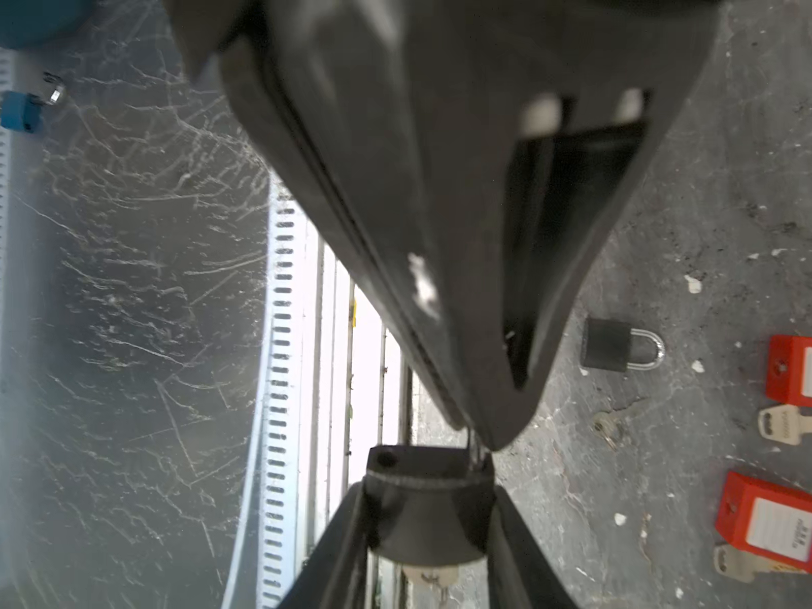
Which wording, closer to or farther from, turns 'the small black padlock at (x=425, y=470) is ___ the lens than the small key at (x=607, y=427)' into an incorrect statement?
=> farther from
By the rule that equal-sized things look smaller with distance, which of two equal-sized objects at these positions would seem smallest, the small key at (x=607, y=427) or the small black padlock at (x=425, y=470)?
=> the small key
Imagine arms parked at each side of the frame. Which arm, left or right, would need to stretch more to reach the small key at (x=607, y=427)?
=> left
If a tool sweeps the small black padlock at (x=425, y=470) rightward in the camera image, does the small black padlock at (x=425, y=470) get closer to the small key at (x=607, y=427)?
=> yes
